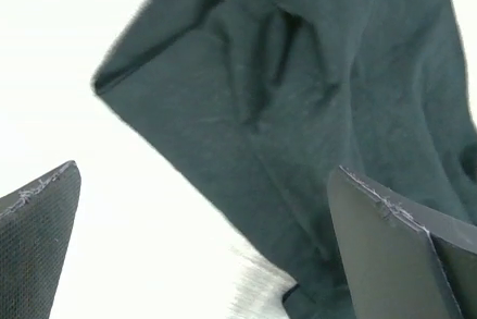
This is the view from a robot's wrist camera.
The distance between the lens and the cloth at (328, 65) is 299 millimeters.
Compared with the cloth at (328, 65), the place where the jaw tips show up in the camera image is lower.
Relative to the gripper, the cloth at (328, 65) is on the right.
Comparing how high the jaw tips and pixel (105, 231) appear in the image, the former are higher.
